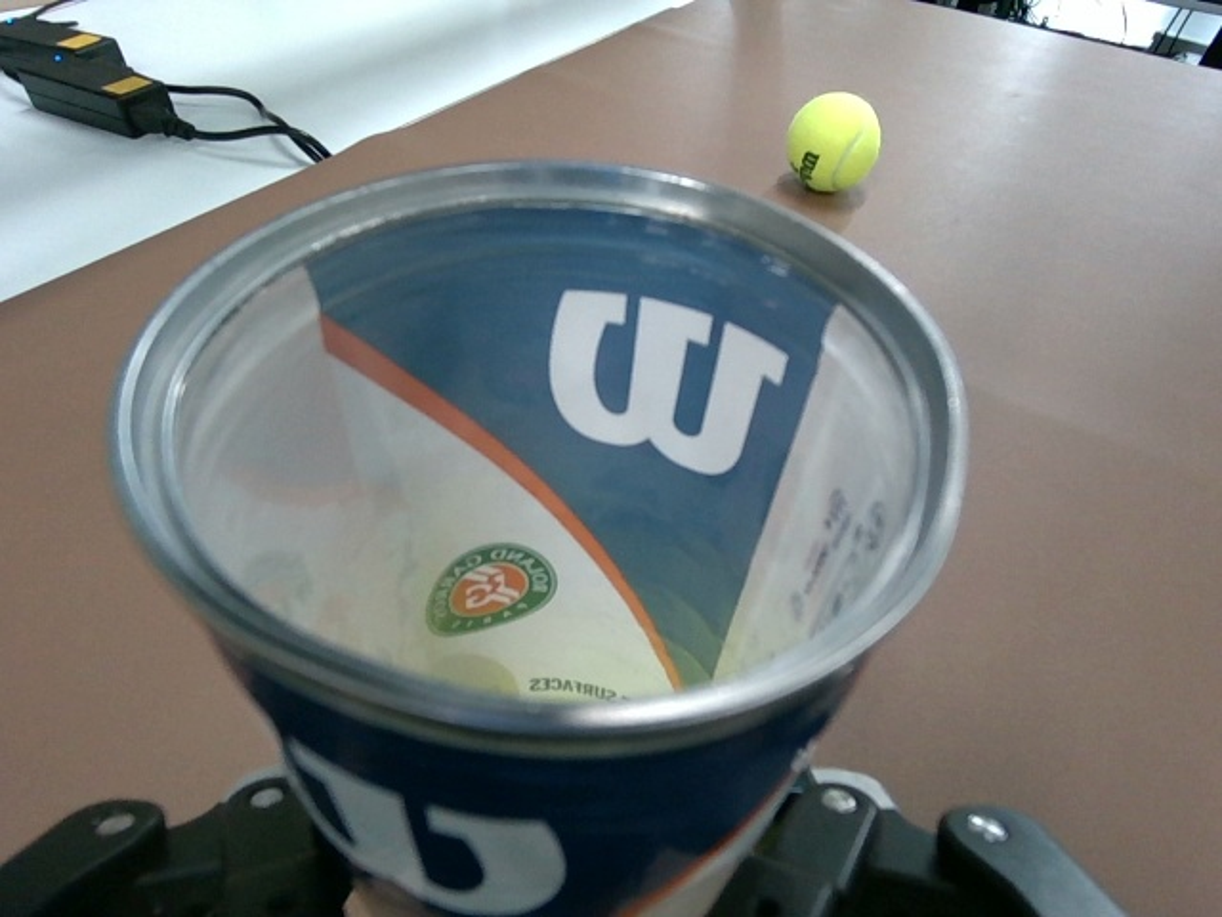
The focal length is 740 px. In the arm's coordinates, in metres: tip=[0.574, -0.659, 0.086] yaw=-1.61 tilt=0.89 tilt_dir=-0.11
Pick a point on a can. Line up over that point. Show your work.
Can: at (545, 476)
Spot straight below the gripper: (565, 873)
Gap right in the picture: about -0.006 m
Gap up in the picture: about 0.025 m
Picture right, in the arm's axes = (cos(yaw), sin(yaw)) = (cos(-1.61), sin(-1.61)) = (-0.039, -0.999)
Picture up, in the arm's axes = (-sin(yaw), cos(yaw)) = (0.999, -0.039)
Move = gap right * picture right + gap up * picture up = -0.006 * (-0.039, -0.999) + 0.025 * (0.999, -0.039) = (0.025, 0.005) m
New position = tip + move = (0.574, -0.659) + (0.025, 0.005) = (0.599, -0.654) m
Distance to move = sqrt(0.025^2 + 0.005^2) = 0.025 m
Already lined up (within 0.02 m)? 0.025 >= 0.02, so no
